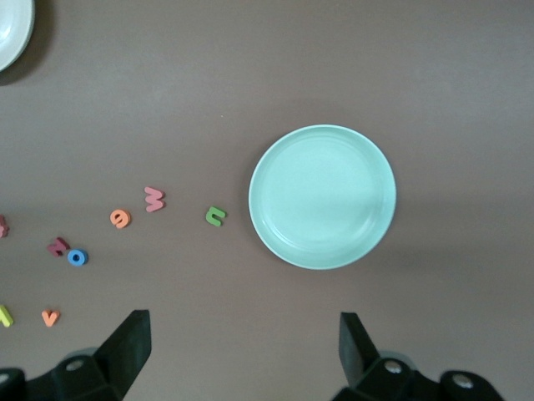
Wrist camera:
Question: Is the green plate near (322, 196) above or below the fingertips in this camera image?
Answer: The green plate near (322, 196) appears above the fingertips in the camera image.

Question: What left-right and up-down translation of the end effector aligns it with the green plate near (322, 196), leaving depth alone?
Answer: About 0.089 m to the right and 0.033 m up.

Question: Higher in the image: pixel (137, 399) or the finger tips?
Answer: In the image, the finger tips appear higher than pixel (137, 399).

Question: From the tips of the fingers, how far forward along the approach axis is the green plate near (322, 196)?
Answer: That'd be 0.296 m.

